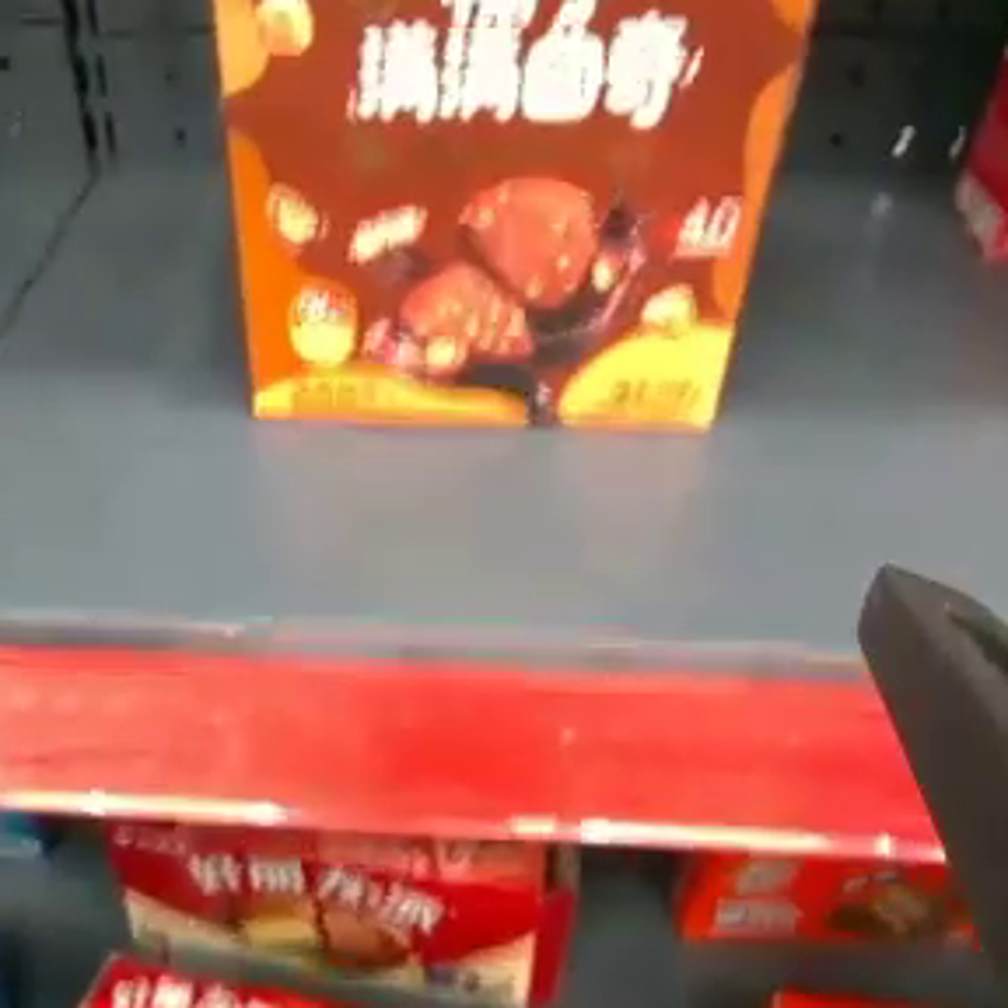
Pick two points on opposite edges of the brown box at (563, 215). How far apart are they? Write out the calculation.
Real span: about 13.5 cm
Edge pixels: (236, 215), (761, 215)
Span in the image = 761 - 236 = 525 px
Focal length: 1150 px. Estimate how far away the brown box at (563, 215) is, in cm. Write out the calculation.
Distance = focal length * real span / span in the image = 1150 * 13.5 / 525 = 29.6 cm
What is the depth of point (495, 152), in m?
0.285
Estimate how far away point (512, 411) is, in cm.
33.8
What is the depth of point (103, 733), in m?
0.285
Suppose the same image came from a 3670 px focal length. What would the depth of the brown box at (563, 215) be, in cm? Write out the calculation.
Distance = focal length * real span / span in the image = 3670 * 13.5 / 525 = 94.4 cm
